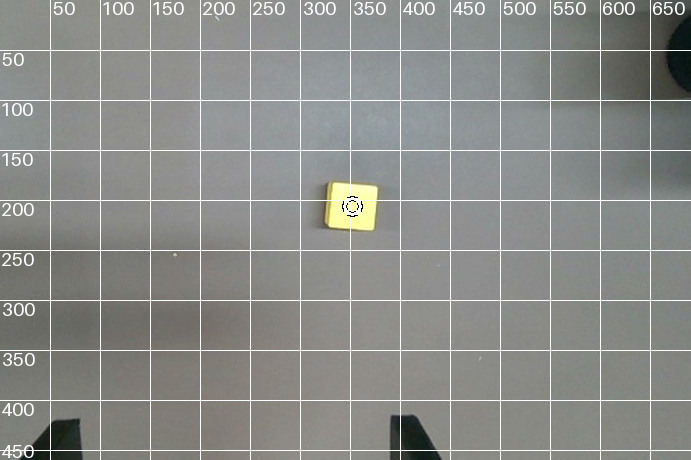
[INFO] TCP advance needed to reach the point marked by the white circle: 16.2 inches
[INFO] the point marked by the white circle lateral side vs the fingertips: right
